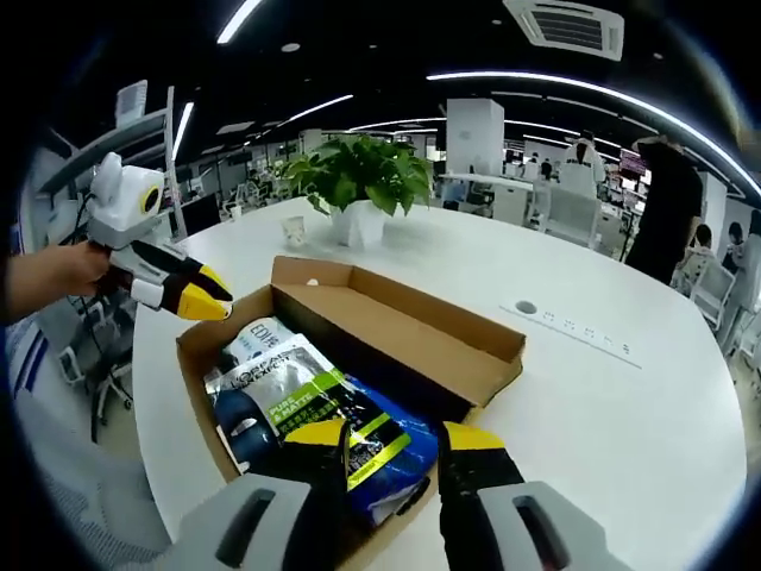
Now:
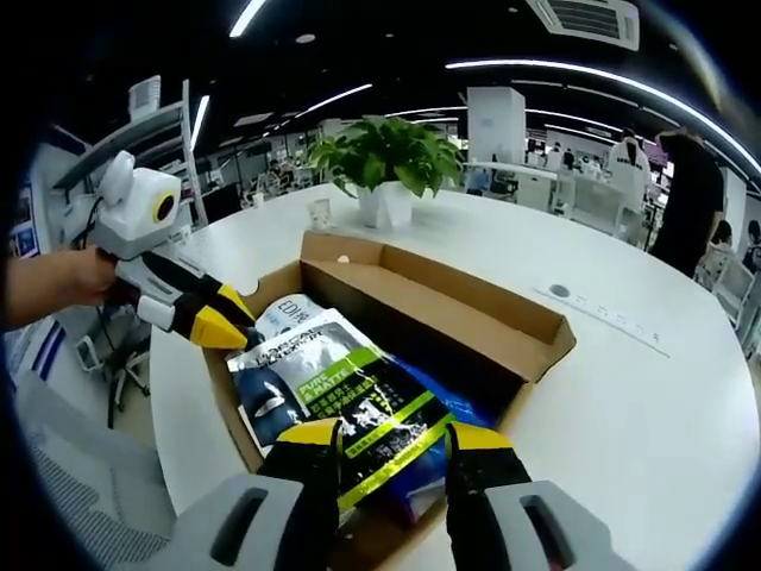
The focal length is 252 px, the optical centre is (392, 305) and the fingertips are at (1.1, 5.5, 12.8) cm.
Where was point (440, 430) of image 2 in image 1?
[397, 448]
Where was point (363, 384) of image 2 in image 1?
[325, 407]
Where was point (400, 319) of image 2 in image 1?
[360, 345]
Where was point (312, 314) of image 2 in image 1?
[281, 339]
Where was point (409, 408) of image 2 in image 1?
[367, 429]
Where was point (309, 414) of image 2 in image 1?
[279, 434]
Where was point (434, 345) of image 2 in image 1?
[391, 370]
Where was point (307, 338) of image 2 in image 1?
[276, 363]
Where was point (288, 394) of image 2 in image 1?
[260, 415]
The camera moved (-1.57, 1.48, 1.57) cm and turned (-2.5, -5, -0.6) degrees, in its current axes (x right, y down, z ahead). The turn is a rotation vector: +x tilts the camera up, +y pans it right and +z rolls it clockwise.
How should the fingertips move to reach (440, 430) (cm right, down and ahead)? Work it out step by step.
Same point in image 1: (397, 448)
Lens distortion: too large to triangulate
Depth by eye ≈ 14.1 cm
Right of the camera ≈ 3.0 cm
Down from the camera ≈ 7.7 cm
Offset = (right, down, depth) - fingertips = (3.0, 7.7, 14.1) - (1.1, 5.5, 12.8) = (1.9, 2.2, 1.3) cm
Would the fingertips close on that exact spot? no
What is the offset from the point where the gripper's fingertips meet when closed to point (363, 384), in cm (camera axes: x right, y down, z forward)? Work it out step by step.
Same point in image 1: (325, 407)
Lens distortion: too large to triangulate
Depth by eye ≈ 17.0 cm
Right of the camera ≈ -2.0 cm
Down from the camera ≈ 5.6 cm
Offset = (right, down, depth) - fingertips = (-2.0, 5.6, 17.0) - (1.1, 5.5, 12.8) = (-3.1, 0.1, 4.2) cm
Would the fingertips close on that exact spot? no
